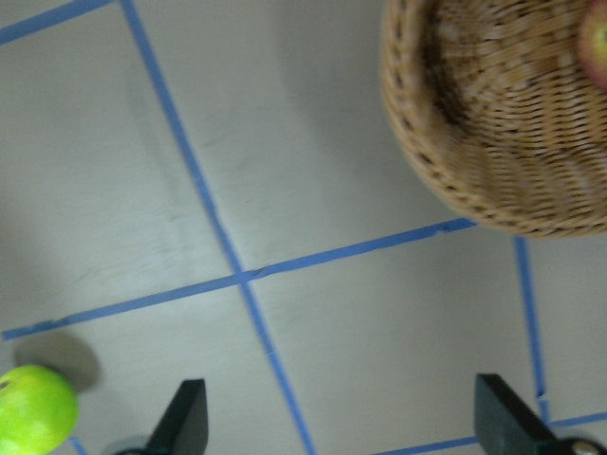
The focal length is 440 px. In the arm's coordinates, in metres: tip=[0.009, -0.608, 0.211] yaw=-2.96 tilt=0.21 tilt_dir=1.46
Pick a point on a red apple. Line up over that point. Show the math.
Red apple: at (593, 27)
Going straight down, the gripper lands at: (334, 218)
Gap right in the image: about 0.157 m
Gap up in the image: about 0.134 m
Image right, in the arm's axes = (cos(yaw), sin(yaw)) = (cos(-2.96), sin(-2.96)) = (-0.984, -0.181)
Image up, in the arm's axes = (-sin(yaw), cos(yaw)) = (0.181, -0.984)
Move = gap right * image right + gap up * image up = 0.157 * (-0.984, -0.181) + 0.134 * (0.181, -0.984) = (-0.130, -0.160) m
Target = tip + move = (0.009, -0.608) + (-0.130, -0.160) = (-0.121, -0.768) m
Distance to move = sqrt((-0.130)^2 + (-0.160)^2) = 0.206 m
Lined up already (within 0.02 m)? 0.206 >= 0.02, so no
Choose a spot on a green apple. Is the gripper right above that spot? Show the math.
Green apple: at (39, 403)
Going straight down, the gripper lands at: (334, 218)
Gap right in the image: about -0.261 m
Gap up in the image: about -0.155 m
Image right, in the arm's axes = (cos(yaw), sin(yaw)) = (cos(-2.96), sin(-2.96)) = (-0.984, -0.181)
Image up, in the arm's axes = (-sin(yaw), cos(yaw)) = (0.181, -0.984)
Move = gap right * image right + gap up * image up = -0.261 * (-0.984, -0.181) + (-0.155) * (0.181, -0.984) = (0.229, 0.200) m
Target = tip + move = (0.009, -0.608) + (0.229, 0.200) = (0.238, -0.408) m
Distance to move = sqrt(0.229^2 + 0.200^2) = 0.304 m
Lined up (within 0.02 m)? 0.304 >= 0.02, so no
